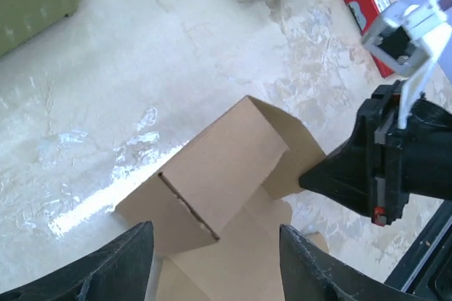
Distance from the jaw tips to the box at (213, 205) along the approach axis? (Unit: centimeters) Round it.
Approx. 6 centimeters

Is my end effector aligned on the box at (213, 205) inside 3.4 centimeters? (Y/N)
N

